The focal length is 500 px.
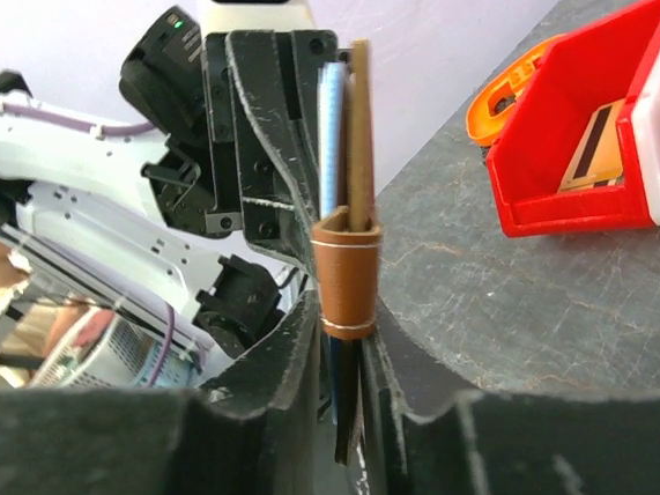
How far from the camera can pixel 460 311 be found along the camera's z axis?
43.1 cm

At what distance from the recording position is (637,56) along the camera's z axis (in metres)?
0.390

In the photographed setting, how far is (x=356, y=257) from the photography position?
10.0 cm

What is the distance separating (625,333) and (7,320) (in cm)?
86.6

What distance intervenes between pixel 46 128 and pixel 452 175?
42.6 cm

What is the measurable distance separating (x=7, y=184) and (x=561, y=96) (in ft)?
1.642

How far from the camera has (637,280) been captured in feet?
1.022

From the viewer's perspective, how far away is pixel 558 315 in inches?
13.54

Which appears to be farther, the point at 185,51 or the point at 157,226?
the point at 157,226

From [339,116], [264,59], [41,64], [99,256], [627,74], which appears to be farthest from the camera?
[41,64]

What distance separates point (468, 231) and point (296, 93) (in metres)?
0.321

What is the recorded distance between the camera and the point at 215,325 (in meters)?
0.511

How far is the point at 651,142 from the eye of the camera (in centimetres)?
28.4

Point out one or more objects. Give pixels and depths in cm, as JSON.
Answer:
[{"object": "red bin", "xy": [573, 137], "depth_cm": 43.5}]

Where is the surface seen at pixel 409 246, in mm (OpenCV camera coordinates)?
(93, -1, 578)

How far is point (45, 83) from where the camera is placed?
0.715m

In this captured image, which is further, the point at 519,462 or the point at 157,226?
the point at 157,226

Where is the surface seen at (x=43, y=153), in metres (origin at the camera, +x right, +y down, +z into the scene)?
(-0.228, -0.075, 0.402)
